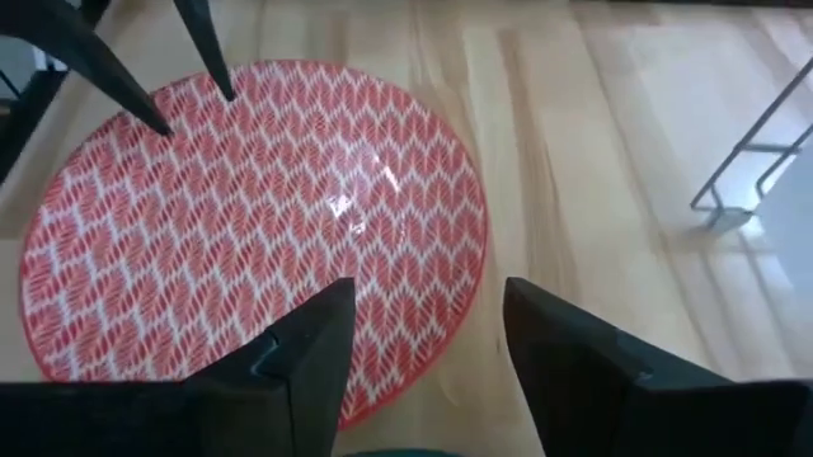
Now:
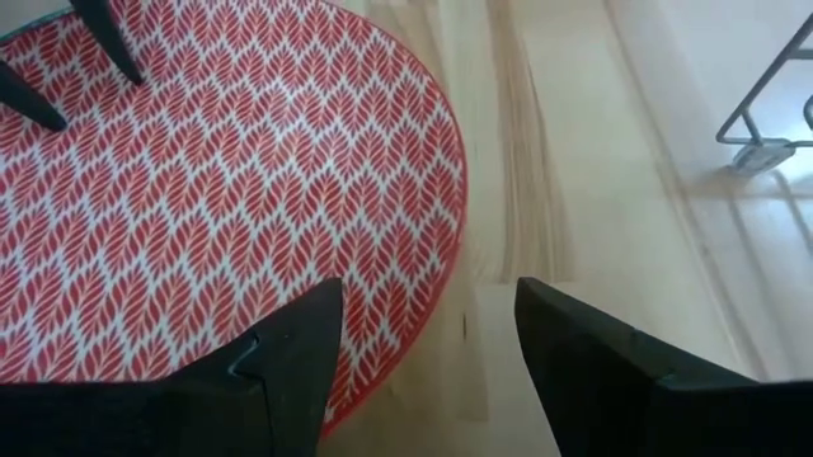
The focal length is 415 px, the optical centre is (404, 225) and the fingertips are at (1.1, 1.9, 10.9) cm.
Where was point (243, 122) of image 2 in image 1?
[313, 168]
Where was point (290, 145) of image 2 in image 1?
[351, 188]
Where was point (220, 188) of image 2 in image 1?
[301, 220]
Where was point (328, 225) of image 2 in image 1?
[384, 250]
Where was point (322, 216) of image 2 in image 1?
[379, 243]
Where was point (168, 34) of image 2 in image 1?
[251, 97]
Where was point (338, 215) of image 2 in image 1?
[391, 242]
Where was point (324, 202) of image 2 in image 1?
[380, 233]
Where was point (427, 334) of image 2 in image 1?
[467, 331]
